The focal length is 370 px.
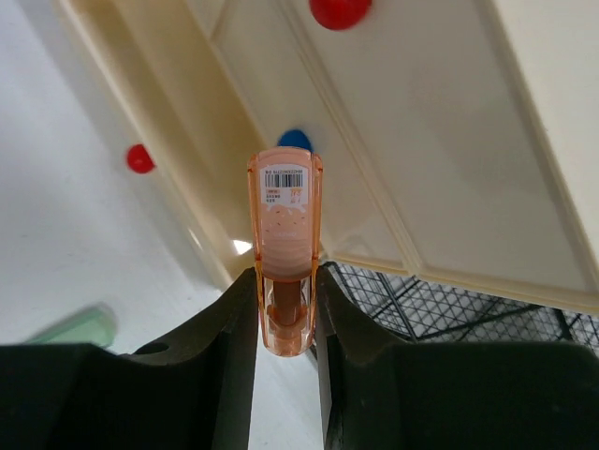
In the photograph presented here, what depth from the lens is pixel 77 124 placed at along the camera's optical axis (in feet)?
0.837

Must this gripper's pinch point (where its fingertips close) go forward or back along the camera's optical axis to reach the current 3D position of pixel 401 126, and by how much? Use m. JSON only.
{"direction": "back", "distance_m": 0.023}

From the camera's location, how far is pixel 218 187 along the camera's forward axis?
0.295m

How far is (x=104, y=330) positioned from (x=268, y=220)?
18.5 centimetres

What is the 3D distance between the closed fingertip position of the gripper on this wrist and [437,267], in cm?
6.2

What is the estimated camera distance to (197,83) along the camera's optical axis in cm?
28.6

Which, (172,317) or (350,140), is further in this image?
(172,317)

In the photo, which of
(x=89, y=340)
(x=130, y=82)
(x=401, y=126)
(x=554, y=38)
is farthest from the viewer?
(x=130, y=82)

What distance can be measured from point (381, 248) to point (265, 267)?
0.070 meters

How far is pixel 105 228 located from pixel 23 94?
0.332ft

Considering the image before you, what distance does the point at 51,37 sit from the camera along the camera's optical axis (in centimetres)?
24.9

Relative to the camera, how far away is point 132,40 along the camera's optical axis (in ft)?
0.879

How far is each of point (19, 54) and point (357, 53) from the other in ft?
0.797

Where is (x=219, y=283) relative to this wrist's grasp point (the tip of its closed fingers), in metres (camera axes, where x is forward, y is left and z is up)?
(0.147, 0.060, -0.025)

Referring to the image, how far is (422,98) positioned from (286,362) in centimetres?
26.4

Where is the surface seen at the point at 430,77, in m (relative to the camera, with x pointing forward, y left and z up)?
(0.105, -0.037, 0.043)

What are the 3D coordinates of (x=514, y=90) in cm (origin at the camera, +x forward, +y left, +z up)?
(8.9, -5.1, 3.3)

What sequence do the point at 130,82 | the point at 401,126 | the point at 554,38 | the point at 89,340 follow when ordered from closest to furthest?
the point at 554,38
the point at 401,126
the point at 89,340
the point at 130,82

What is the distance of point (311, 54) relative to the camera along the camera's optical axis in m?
0.143

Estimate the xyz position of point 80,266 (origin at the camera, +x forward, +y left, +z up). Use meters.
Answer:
(0.257, 0.154, -0.027)

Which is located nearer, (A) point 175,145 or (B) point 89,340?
(B) point 89,340

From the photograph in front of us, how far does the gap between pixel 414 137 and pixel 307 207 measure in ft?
0.144

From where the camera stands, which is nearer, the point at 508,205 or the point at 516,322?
the point at 508,205

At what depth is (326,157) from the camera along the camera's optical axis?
0.180 metres

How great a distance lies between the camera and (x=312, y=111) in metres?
0.166

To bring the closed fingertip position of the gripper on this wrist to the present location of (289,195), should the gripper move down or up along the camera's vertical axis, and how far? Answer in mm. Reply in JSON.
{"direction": "up", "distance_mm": 31}

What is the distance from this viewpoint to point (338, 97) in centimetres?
14.4
